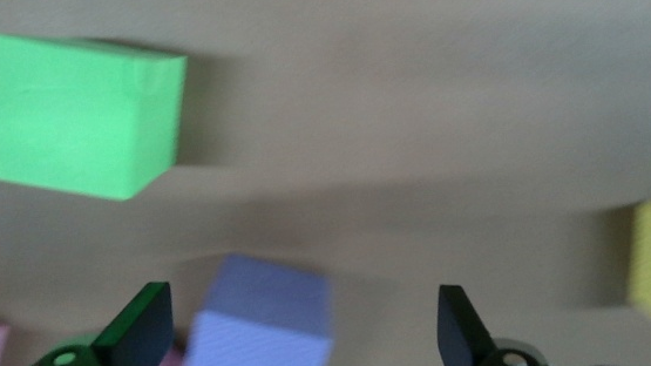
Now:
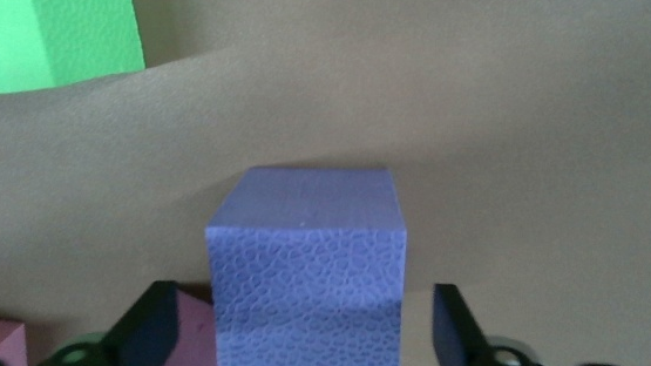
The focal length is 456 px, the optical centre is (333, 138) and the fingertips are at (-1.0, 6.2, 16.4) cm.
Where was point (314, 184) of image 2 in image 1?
[274, 283]
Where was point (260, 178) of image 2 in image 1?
[237, 267]
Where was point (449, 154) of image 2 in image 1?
[368, 275]
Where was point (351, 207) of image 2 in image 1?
[296, 312]
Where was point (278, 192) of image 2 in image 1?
[249, 286]
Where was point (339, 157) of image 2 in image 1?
[293, 258]
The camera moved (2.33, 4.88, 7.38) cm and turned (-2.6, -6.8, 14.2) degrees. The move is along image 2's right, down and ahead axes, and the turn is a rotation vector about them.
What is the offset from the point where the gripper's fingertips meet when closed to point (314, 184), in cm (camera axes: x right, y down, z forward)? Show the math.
In image 1: (274, 283)
Lens distortion: small
Without the rotation = (274, 283) rotated by (2.6, 6.8, -14.2) degrees = (362, 263)
Parallax in y = 263 - 184 = 79 px
Pixels from centre = 263 - 138 = 125 px
Depth = (focal length × move down - pixels from centre × move ahead) / parallax = (456 × 4.88 - 125 × 7.38) / 79 = (2225.28 - 922.5) / 79 = 1302.78 / 79 = 16.5 cm
Right of the camera = (x - centre x) × depth / focal length = (314 - 333) × 16.5 / 456 = -0.7 cm
Down from the camera = (y - centre y) × depth / focal length = (184 - 138) × 16.5 / 456 = 1.7 cm
Offset = (right, down, depth) - fingertips = (-0.7, 1.7, 16.5) - (-1.0, 6.2, 16.4) = (0.3, -4.5, 0.1) cm
Between the fingers? no
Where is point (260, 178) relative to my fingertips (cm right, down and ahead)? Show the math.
In image 1: (237, 267)
Lens distortion: small
Without the rotation = (237, 267) rotated by (2.6, 6.8, -14.2) degrees = (324, 256)
Parallax in y = 256 - 178 = 78 px
Pixels from centre = 256 - 138 = 118 px
Depth = (focal length × move down - pixels from centre × move ahead) / parallax = (456 × 4.88 - 118 × 7.38) / 78 = (2225.28 - 870.84) / 78 = 1354.44 / 78 = 17.4 cm
Right of the camera = (x - centre x) × depth / focal length = (260 - 333) × 17.4 / 456 = -2.8 cm
Down from the camera = (y - centre y) × depth / focal length = (178 - 138) × 17.4 / 456 = 1.5 cm
Offset = (right, down, depth) - fingertips = (-2.8, 1.5, 17.4) - (-1.0, 6.2, 16.4) = (-1.8, -4.7, 1.0) cm
Between the fingers? no
